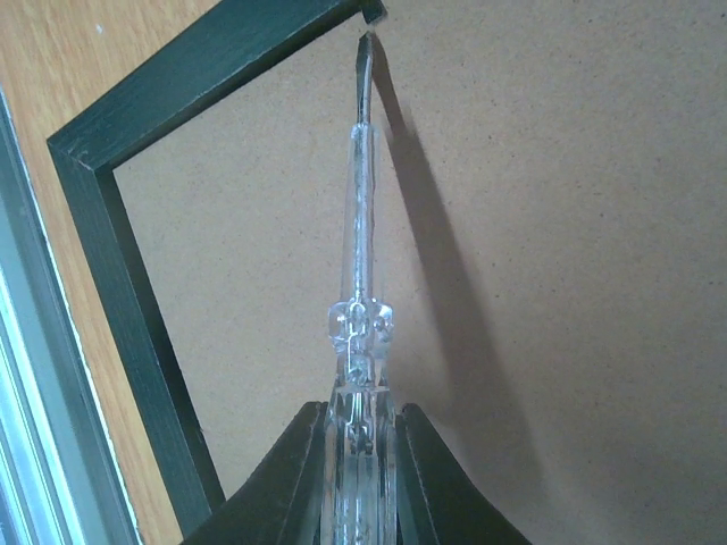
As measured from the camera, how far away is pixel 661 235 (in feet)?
0.315

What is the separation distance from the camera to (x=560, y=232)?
10.5cm

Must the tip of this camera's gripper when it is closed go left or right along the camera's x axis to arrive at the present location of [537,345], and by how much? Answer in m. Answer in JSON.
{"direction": "right", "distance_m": 0.044}

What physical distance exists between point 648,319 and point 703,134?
1.59 inches

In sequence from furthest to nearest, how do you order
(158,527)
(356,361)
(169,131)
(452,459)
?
(158,527) > (169,131) > (356,361) > (452,459)

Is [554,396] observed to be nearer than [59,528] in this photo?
Yes

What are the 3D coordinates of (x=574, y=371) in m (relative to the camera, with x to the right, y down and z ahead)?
(0.052, 0.025, 0.108)

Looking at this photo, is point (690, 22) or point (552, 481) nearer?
point (690, 22)

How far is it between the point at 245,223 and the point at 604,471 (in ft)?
0.397

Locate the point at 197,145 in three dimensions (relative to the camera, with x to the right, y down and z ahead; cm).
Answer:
(-5.4, -4.1, 14.7)

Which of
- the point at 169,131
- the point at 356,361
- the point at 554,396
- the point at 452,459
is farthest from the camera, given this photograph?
the point at 169,131

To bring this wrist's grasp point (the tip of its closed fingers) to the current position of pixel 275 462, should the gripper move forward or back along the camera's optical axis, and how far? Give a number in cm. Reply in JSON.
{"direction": "back", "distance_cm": 3.0}

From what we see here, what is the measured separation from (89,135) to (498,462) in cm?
17.9

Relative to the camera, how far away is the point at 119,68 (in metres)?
0.157

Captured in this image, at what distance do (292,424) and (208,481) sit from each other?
0.364 ft

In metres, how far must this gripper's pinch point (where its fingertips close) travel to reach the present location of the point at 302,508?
0.041

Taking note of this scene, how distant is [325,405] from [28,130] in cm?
18.5

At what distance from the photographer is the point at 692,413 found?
0.098m

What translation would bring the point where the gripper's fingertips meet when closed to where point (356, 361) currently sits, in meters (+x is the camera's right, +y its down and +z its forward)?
(-0.001, -0.016, -0.009)

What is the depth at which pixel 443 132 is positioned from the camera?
0.113 m

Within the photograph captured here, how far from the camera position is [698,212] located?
0.304 ft

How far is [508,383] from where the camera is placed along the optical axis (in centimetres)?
11.5

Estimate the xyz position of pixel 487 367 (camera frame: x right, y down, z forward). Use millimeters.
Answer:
(33, 26, 116)

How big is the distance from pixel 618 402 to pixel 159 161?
0.157 meters

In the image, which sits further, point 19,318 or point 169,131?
point 19,318

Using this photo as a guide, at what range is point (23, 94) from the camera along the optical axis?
18.2cm

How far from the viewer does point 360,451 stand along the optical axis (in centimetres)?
7.3
